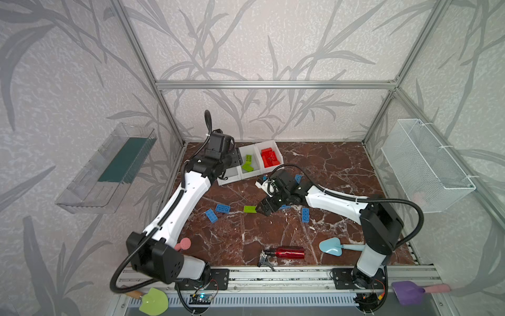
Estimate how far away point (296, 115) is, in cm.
113.4
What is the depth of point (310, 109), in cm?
110.6
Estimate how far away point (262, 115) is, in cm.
113.1
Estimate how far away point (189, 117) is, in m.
1.131
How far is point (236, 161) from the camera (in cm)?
70.5
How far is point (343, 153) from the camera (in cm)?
117.3
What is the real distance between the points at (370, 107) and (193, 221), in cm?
111.1
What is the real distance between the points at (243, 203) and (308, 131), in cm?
60.9
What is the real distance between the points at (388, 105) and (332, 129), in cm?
31.6
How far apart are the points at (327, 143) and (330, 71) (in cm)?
44.1
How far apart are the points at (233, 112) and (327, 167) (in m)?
0.624
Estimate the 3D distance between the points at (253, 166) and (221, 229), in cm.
37.6
